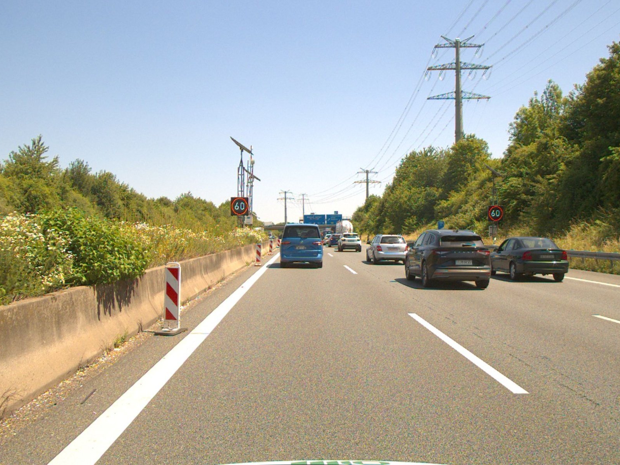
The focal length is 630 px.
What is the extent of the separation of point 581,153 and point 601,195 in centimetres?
434

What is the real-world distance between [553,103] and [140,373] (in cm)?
6333

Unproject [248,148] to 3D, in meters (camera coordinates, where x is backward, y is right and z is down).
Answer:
(-39.20, -3.88, -4.99)

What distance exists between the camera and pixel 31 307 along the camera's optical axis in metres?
6.04

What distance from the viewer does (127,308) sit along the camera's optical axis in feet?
30.4

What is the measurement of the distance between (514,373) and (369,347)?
2098 millimetres

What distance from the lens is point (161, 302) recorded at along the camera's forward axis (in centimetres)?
1138

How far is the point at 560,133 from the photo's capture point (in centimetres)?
5106

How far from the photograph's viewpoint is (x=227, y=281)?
18934mm

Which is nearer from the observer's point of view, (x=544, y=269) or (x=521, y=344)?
(x=521, y=344)

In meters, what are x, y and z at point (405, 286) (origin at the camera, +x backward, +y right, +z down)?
(-17.89, 2.74, 1.47)

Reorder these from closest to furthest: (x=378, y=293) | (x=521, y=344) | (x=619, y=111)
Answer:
(x=521, y=344) < (x=378, y=293) < (x=619, y=111)

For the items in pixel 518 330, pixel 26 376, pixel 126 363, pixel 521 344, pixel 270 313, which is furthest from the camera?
pixel 270 313

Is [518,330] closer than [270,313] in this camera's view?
Yes

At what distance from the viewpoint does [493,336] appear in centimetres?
932

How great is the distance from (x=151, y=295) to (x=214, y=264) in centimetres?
814

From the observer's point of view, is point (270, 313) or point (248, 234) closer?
point (270, 313)

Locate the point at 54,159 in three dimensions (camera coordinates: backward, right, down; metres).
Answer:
(-73.28, -29.95, -8.13)

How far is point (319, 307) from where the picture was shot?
1263 cm

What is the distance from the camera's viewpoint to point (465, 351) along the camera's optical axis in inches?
321

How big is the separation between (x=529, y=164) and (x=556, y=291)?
4194 centimetres

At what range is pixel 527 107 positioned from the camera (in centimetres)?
6458

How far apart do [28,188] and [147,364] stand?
62.6 metres
